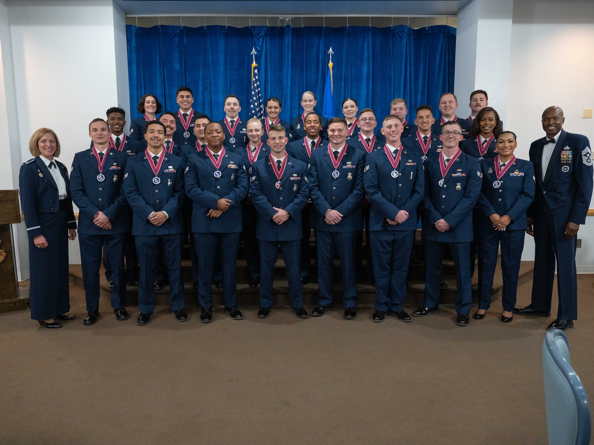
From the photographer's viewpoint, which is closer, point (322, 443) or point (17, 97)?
point (322, 443)

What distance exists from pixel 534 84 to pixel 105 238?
508 centimetres

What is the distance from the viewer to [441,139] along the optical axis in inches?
150

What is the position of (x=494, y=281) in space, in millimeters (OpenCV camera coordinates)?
(2005, 594, 4601)

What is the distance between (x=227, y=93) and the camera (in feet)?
19.4

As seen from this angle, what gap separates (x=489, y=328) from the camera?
3.67 meters

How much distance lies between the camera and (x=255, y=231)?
4.37 metres

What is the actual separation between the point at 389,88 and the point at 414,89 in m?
0.35

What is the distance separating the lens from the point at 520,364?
119 inches

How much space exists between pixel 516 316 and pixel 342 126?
226cm

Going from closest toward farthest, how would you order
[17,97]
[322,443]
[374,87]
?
[322,443]
[17,97]
[374,87]

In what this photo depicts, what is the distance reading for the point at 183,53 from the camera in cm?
582

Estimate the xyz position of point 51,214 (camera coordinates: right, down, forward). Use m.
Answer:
(-2.00, -0.07, 3.66)

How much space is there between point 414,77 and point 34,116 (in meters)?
4.69

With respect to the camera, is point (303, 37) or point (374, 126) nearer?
point (374, 126)

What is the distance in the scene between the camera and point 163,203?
3705mm

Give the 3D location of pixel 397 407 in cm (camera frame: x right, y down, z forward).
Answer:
(56, 103, 251)

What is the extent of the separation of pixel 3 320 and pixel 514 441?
4014mm

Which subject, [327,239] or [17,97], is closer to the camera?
[327,239]

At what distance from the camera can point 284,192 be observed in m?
3.78

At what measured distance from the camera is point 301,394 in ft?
8.68

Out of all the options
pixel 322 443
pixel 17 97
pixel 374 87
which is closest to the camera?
pixel 322 443

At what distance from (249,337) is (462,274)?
5.99ft
